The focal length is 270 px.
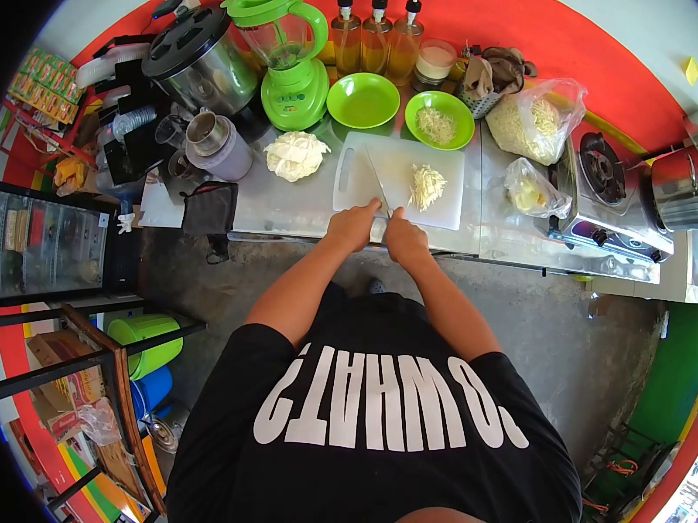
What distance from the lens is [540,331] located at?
1.289 m

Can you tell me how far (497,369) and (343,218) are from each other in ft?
1.234

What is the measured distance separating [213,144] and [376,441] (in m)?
0.588

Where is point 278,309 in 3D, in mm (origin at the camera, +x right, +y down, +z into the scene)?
(-94, 63, 340)

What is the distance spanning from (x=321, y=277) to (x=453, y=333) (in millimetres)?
224

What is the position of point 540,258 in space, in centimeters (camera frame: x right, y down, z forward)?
(51.2, -1.0, 58.6)

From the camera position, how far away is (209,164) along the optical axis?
0.492 m

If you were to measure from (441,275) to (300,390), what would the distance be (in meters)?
0.290

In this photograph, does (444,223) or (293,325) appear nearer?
(293,325)

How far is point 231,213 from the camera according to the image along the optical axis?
619mm

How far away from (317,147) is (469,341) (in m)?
0.501

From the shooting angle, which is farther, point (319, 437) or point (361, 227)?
point (361, 227)

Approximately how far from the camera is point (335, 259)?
0.442m

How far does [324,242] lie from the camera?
0.456 m

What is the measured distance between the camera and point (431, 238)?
23.59 inches

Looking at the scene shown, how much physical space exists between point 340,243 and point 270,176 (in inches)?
12.29

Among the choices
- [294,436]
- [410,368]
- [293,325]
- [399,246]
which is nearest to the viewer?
[294,436]

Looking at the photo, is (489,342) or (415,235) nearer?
(489,342)

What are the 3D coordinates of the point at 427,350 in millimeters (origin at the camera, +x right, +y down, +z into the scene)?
(112, 131, 363)

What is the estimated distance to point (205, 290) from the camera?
4.694 ft

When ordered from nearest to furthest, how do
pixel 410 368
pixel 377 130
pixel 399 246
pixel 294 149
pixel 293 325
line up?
pixel 410 368, pixel 293 325, pixel 399 246, pixel 294 149, pixel 377 130

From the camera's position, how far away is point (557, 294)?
128.3cm

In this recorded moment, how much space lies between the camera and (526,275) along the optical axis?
4.365ft
